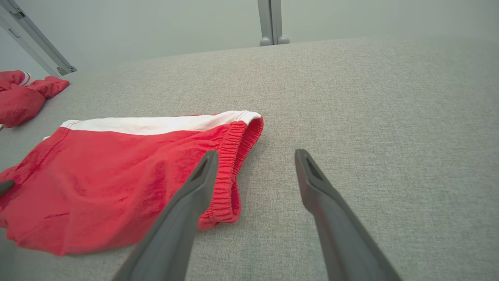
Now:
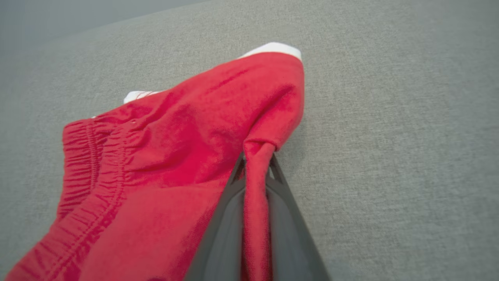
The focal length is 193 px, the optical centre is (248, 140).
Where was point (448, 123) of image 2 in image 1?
[426, 143]
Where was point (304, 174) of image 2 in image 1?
[322, 163]
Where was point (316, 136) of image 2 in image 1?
[332, 141]
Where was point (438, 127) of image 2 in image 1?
[419, 144]
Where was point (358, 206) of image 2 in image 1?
[357, 185]
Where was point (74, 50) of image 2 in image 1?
[161, 70]
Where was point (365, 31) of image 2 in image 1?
[375, 79]
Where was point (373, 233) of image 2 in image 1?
[365, 202]
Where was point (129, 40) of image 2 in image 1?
[203, 68]
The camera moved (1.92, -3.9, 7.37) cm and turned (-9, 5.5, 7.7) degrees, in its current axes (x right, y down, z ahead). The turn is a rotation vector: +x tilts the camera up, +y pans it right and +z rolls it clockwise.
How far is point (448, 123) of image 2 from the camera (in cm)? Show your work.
In image 1: (426, 143)
Lens distortion: too large to triangulate
Estimated depth ≈ 12.7 cm
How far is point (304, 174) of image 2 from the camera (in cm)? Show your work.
In image 1: (322, 163)
Lens distortion: small
With the camera's turn undone = (322, 163) rotated by (9, -5.5, -7.7) degrees = (302, 124)
Disparity in y = 124 − 174 = -50 px
Pixels from centre = 124 − 140 = -16 px
Depth = (focal length × move down − pixels from centre × move ahead) ÷ disparity = (193 × (-3.9) − (-16) × 7.37) ÷ (-50) = (-752.7 − (-117.92)) ÷ (-50) = -634.78 ÷ (-50) = 12.7 cm
